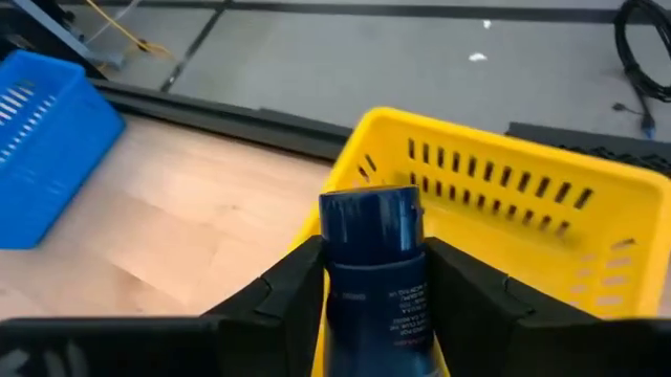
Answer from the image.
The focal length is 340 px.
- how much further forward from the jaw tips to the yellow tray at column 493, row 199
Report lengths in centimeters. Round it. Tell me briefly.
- Approximately 5 cm.
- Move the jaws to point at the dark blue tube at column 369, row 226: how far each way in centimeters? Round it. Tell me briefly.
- Shift 0 cm to the left and 2 cm up.
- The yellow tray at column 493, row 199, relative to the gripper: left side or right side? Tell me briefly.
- Right, I think.
